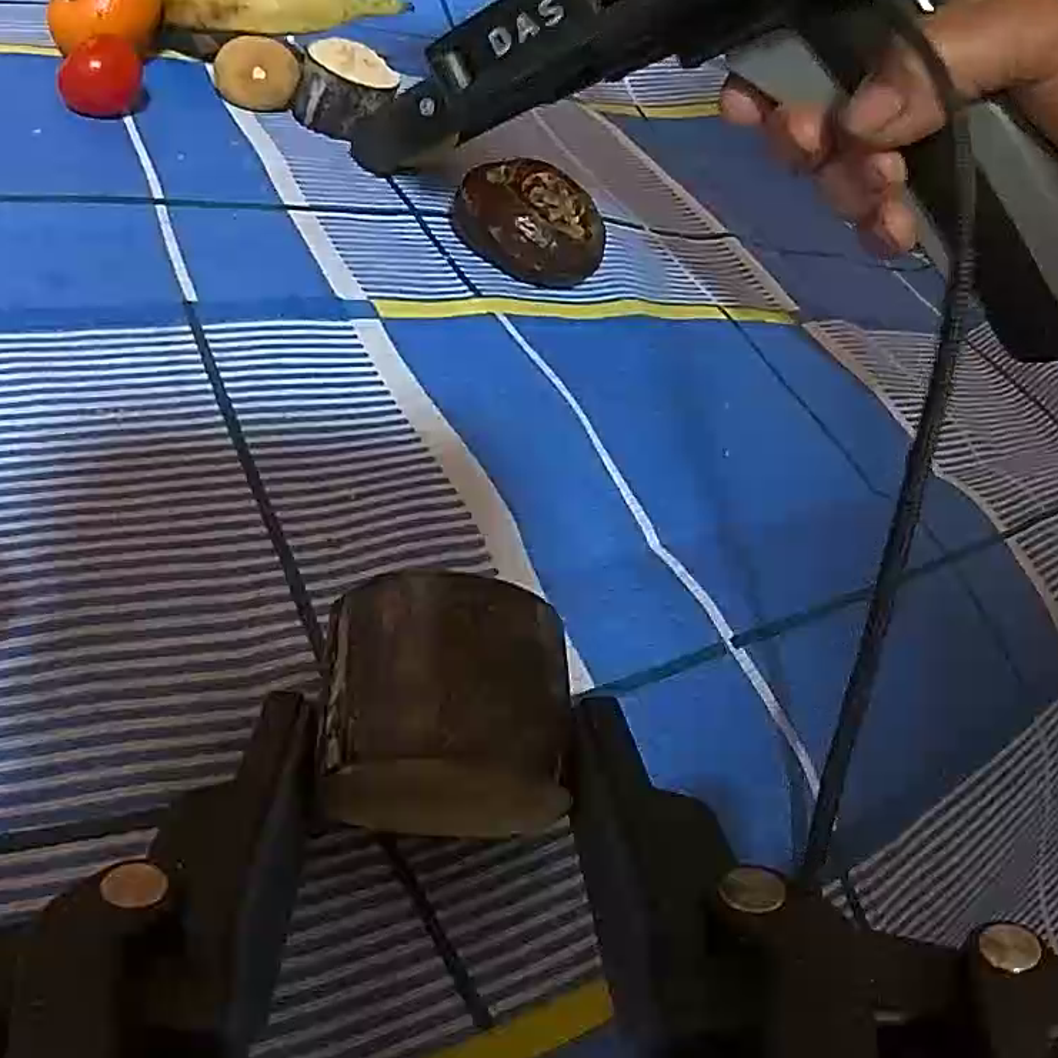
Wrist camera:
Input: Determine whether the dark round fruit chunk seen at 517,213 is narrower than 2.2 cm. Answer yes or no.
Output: no
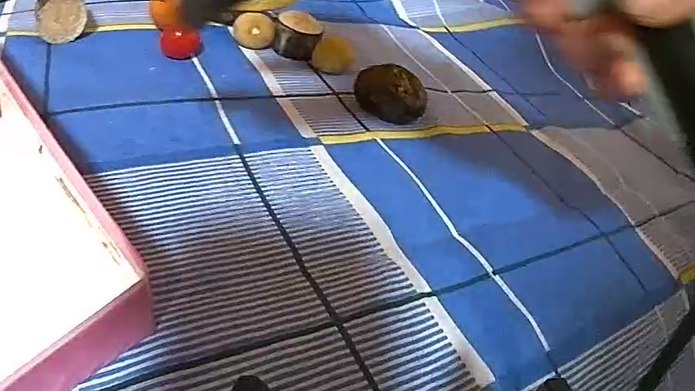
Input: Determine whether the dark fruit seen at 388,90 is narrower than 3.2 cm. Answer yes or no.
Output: no
